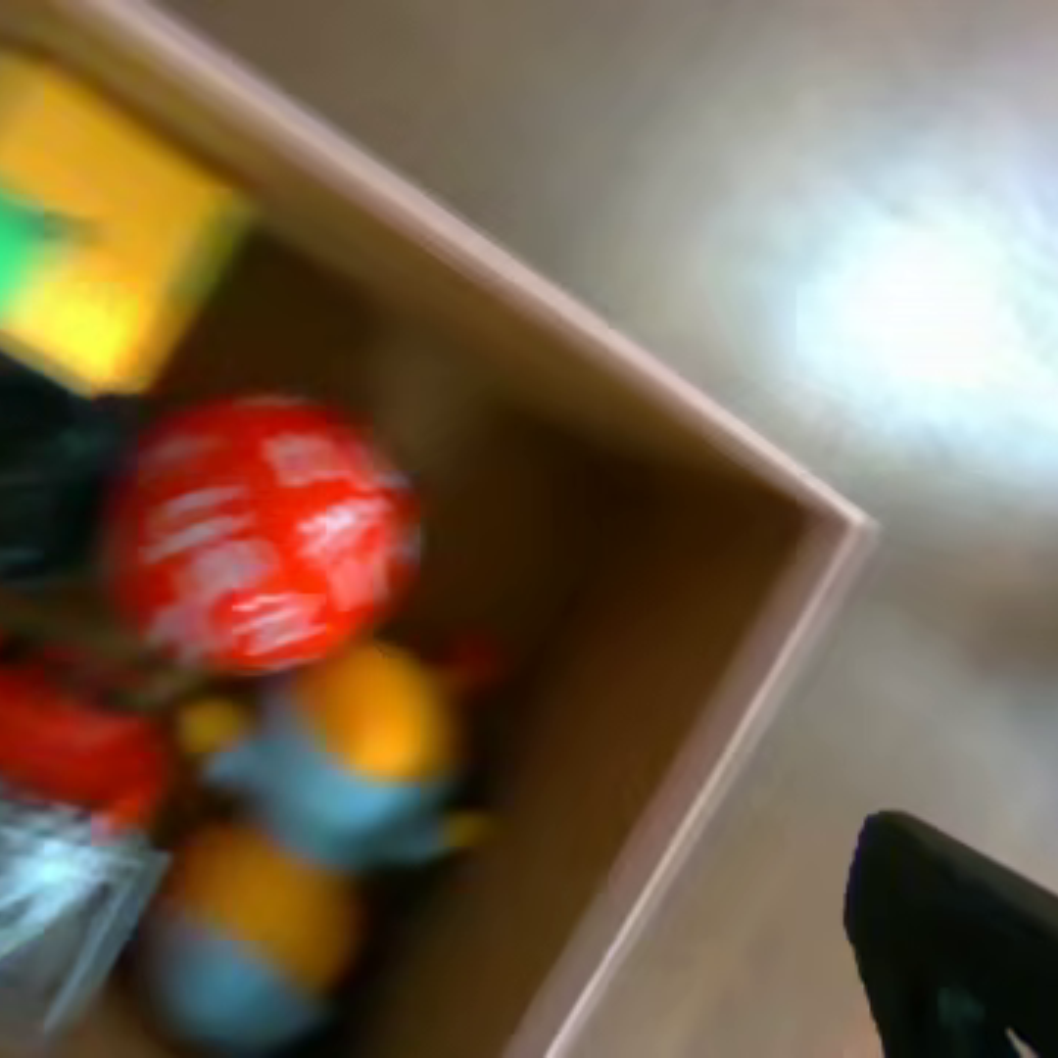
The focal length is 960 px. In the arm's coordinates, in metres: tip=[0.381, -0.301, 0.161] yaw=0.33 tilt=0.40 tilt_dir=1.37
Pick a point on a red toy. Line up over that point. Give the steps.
Red toy: pixel (260, 542)
Going straight down, the gripper lands at: (312, 639)
Error right in the image: about -0.010 m
Error up in the image: about 0.020 m
Image right, in the arm's axes = (cos(yaw), sin(yaw)) = (cos(0.33), sin(0.33)) = (0.946, 0.324)
Image up, in the arm's axes = (-sin(yaw), cos(yaw)) = (-0.324, 0.946)
Move = error right * image right + error up * image up = -0.010 * (0.946, 0.324) + 0.020 * (-0.324, 0.946) = (-0.016, 0.016) m
New position = tip + move = (0.381, -0.301) + (-0.016, 0.016) = (0.365, -0.285) m
Distance to move = sqrt((-0.016)^2 + 0.016^2) = 0.023 m
Lined up before moving (within 0.02 m)? 0.023 >= 0.02, so no
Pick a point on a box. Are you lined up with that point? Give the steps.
Box: pixel (645, 548)
Going straight down, the gripper lands at: (312, 639)
Error right in the image: about 0.090 m
Error up in the image: about 0.013 m
Image right, in the arm's axes = (cos(yaw), sin(yaw)) = (cos(0.33), sin(0.33)) = (0.946, 0.324)
Image up, in the arm's axes = (-sin(yaw), cos(yaw)) = (-0.324, 0.946)
Move = error right * image right + error up * image up = 0.090 * (0.946, 0.324) + 0.013 * (-0.324, 0.946) = (0.081, 0.041) m
New position = tip + move = (0.381, -0.301) + (0.081, 0.041) = (0.462, -0.260) m
Distance to move = sqrt(0.081^2 + 0.041^2) = 0.091 m
Lined up (within 0.02 m)? 0.091 >= 0.02, so no
